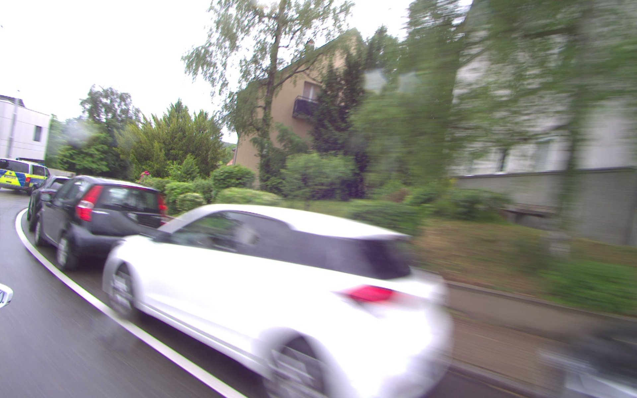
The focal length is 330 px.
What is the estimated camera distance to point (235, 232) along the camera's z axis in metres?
2.97

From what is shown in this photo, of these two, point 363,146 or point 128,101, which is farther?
point 128,101

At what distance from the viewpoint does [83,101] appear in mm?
53359

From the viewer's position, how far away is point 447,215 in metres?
8.94

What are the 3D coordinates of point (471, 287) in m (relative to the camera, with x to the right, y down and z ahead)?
(2.37, 1.20, 5.12)

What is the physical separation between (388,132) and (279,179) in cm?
1211

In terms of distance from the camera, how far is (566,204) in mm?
5545

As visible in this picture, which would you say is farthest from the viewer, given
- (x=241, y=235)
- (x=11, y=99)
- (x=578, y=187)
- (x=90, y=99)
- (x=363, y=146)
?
(x=90, y=99)

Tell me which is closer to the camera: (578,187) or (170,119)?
(578,187)

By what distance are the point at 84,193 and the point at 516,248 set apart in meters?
7.53

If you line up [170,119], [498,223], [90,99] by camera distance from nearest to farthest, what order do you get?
[498,223]
[170,119]
[90,99]

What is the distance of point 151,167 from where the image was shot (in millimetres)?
24378

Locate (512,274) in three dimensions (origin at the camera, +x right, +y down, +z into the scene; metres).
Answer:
(3.32, 1.11, 5.64)

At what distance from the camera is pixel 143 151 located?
25176 mm

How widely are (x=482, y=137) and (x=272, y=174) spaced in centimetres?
1469

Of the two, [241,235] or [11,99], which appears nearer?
[241,235]

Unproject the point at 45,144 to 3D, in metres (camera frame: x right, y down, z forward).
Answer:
(-36.14, -8.10, 43.10)

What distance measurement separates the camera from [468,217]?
28.2 feet

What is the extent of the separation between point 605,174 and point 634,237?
1.66 meters

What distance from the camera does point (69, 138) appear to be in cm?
4732

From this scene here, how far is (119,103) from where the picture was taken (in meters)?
54.4

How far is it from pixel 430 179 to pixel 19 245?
27.7ft

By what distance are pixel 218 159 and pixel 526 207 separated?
75.7ft
